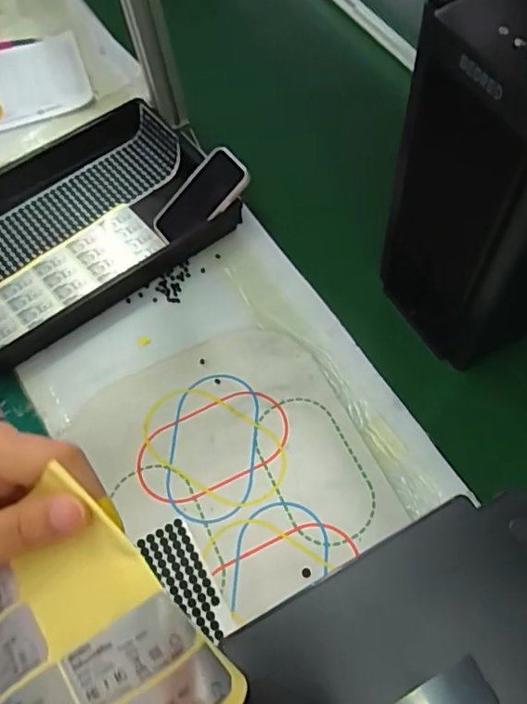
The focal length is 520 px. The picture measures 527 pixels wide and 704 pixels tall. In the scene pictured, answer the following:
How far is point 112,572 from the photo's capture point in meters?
0.189

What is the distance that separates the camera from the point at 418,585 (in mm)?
221

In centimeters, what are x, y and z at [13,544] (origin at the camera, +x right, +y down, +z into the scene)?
(-8.9, 7.1, 18.9)

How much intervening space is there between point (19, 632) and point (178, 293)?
0.577 meters

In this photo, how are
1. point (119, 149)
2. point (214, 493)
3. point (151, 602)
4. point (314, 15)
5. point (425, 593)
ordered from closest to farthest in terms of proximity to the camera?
point (151, 602)
point (425, 593)
point (214, 493)
point (119, 149)
point (314, 15)

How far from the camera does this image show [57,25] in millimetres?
1065

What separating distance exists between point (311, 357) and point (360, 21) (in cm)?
79.0

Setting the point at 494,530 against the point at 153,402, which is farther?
the point at 153,402

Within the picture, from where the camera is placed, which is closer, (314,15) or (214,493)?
(214,493)

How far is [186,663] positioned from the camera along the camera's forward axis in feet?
0.592

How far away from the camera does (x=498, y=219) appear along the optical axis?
0.479 metres

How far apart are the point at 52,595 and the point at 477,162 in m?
0.459

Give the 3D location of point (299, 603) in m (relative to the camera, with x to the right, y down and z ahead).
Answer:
(0.017, 0.116, 0.224)

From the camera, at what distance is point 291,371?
665 mm

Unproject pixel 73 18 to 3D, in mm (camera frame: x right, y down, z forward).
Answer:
(-334, -588, 1064)

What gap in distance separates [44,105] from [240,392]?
25.06 inches

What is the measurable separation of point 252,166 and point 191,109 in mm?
175

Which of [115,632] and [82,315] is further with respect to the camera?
[82,315]

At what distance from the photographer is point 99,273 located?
774 mm

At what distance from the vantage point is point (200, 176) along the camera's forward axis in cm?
78.0

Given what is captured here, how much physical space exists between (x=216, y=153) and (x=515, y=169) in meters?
0.443

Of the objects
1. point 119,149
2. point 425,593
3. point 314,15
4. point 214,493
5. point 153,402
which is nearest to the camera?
point 425,593

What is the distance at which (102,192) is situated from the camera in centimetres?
87.6
